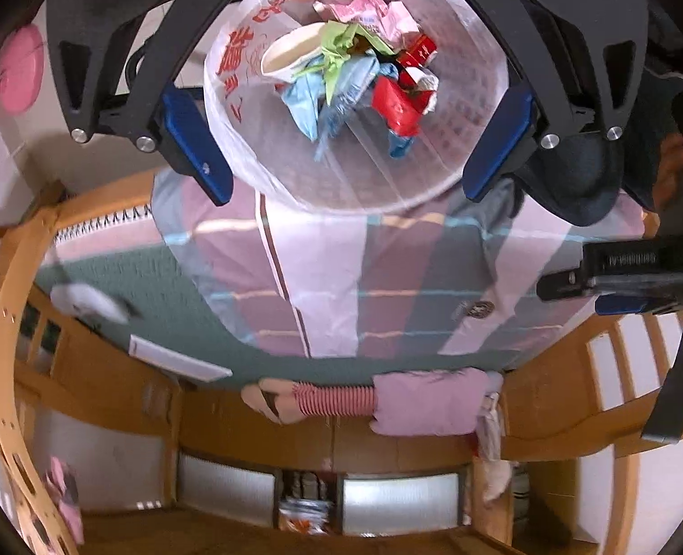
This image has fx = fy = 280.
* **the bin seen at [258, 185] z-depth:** 272 millimetres
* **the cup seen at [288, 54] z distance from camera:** 226 millimetres
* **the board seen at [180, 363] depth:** 1133 millimetres
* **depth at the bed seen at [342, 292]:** 552 millimetres
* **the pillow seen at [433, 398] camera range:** 1057 millimetres
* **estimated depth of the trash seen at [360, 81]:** 235 millimetres
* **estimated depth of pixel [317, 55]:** 225 millimetres
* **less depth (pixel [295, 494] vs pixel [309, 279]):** pixel [309, 279]
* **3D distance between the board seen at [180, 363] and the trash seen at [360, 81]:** 1353 millimetres
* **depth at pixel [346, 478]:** 1373 millimetres
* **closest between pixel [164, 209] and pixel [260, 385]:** pixel [164, 209]
